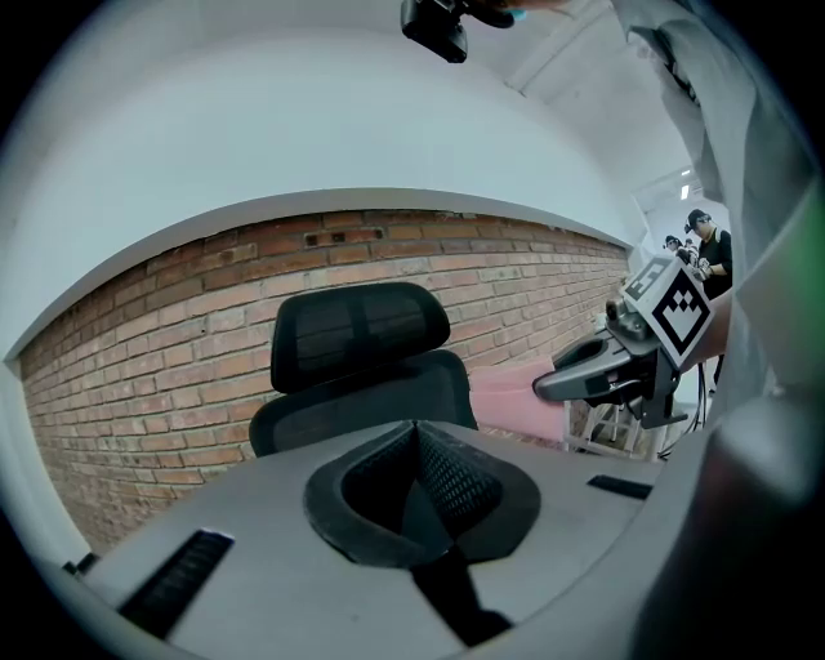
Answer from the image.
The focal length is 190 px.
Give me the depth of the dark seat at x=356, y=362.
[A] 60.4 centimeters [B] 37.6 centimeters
[B] 37.6 centimeters
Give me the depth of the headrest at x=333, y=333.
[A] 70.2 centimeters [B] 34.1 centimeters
[B] 34.1 centimeters
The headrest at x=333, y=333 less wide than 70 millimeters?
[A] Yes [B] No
[B] No
